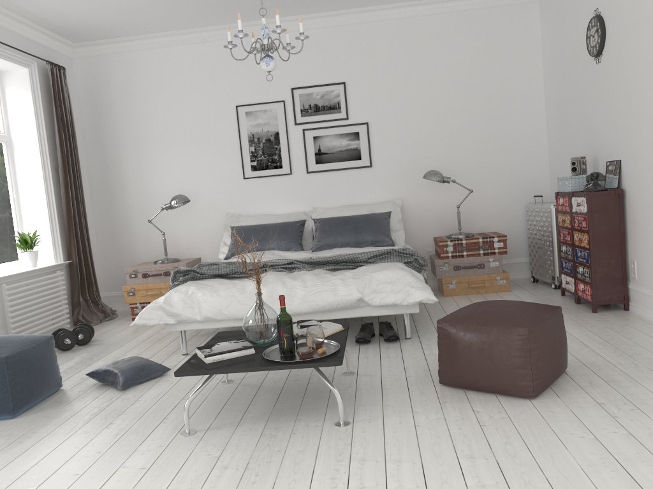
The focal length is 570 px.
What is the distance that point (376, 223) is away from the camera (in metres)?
5.66

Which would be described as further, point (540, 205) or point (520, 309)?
point (540, 205)

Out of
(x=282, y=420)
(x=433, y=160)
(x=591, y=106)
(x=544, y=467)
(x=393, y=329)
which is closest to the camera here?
(x=544, y=467)

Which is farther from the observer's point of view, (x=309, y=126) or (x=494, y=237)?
(x=309, y=126)

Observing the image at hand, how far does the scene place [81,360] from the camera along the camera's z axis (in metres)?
4.41

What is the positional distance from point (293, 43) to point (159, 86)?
157cm

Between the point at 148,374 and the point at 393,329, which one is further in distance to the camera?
the point at 393,329

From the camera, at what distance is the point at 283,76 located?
6.17 metres

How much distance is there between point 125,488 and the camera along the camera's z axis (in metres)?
2.26

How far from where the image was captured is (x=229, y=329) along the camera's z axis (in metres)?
5.00

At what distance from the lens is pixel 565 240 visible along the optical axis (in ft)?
16.0

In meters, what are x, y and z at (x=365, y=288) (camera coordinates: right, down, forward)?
(0.28, 0.31, 3.97)

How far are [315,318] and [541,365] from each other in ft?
5.64

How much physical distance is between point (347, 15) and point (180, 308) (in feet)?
12.2

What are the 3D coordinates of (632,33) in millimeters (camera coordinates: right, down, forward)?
(2130, -1473, 3940)

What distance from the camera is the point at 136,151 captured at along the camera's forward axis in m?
6.38

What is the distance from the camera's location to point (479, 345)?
2844 mm

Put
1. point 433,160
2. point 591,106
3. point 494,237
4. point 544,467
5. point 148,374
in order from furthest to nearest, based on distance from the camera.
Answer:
point 433,160
point 494,237
point 591,106
point 148,374
point 544,467

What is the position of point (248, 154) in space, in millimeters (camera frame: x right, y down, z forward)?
(-867, -1001, 6276)

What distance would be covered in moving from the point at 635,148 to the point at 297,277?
2603 mm

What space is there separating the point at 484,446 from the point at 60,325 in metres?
4.67

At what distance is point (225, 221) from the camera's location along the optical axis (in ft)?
20.4

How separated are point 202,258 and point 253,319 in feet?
11.8
